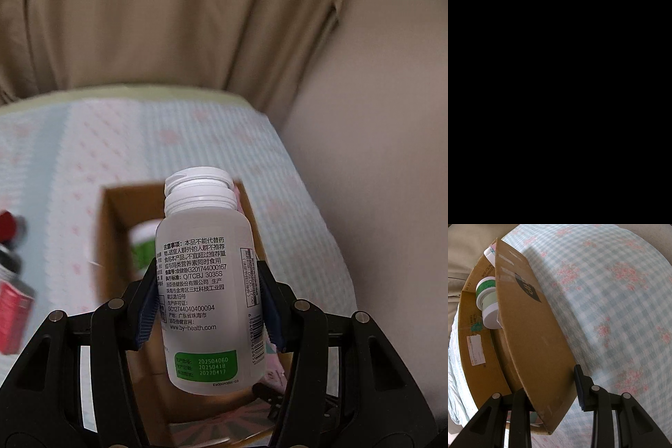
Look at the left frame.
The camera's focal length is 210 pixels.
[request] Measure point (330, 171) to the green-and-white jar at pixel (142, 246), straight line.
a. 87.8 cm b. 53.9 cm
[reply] b
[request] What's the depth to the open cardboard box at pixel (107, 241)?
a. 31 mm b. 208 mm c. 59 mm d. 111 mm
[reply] b
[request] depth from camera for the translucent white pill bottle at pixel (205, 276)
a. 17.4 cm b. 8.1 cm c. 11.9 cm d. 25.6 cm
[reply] b
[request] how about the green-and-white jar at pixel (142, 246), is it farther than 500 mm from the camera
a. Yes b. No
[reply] b
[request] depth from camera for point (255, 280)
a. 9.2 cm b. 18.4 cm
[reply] a
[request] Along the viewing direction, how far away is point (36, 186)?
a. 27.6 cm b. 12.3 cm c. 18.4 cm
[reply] a
